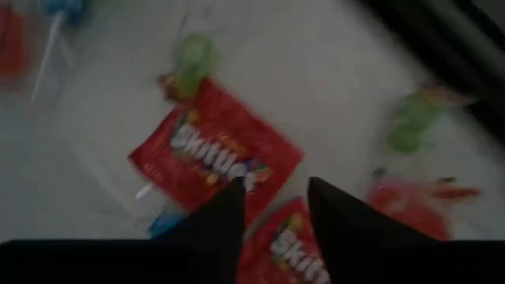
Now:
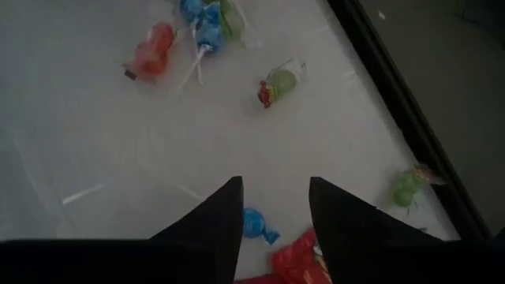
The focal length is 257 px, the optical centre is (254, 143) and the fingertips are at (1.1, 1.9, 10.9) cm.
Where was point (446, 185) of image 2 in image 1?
[482, 102]
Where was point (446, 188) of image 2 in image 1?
[485, 105]
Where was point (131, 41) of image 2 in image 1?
out of view
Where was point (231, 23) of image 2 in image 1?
out of view
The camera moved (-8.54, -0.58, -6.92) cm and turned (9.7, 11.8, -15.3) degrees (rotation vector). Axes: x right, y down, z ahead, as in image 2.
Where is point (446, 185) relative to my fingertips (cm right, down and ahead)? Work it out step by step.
In image 1: (482, 102)
Lens distortion: small
With the camera's turn undone = (482, 102) rotated by (-9.7, -11.8, 15.3) degrees = (399, 195)
Parallax in x = 399 - 446 = -47 px
Pixels from centre = 399 - 254 = 145 px
Depth = (focal length * move right - pixels from centre * move ahead) / parallax = (257 * (-8.54) - 145 * (-6.92)) / (-47) = (-2194.78 - (-1003.4)) / (-47) = -1191.38 / (-47) = 25.3 cm
Right of the camera ~ 19.1 cm
Down from the camera ~ 4.2 cm
Offset = (right, down, depth) - fingertips = (19.1, 4.2, 25.3) - (1.1, 1.9, 10.9) = (18.0, 2.3, 14.4) cm
Between the fingers? no
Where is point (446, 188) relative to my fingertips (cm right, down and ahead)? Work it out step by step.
In image 1: (485, 105)
Lens distortion: small
With the camera's turn undone = (485, 105) rotated by (-9.7, -11.8, 15.3) degrees = (401, 198)
Parallax in x = 401 - 446 = -45 px
Pixels from centre = 401 - 254 = 147 px
Depth = (focal length * move right - pixels from centre * move ahead) / parallax = (257 * (-8.54) - 147 * (-6.92)) / (-45) = (-2194.78 - (-1017.24)) / (-45) = -1177.54 / (-45) = 26.2 cm
Right of the camera ~ 19.8 cm
Down from the camera ~ 4.6 cm
Offset = (right, down, depth) - fingertips = (19.8, 4.6, 26.2) - (1.1, 1.9, 10.9) = (18.7, 2.7, 15.3) cm
Between the fingers? no
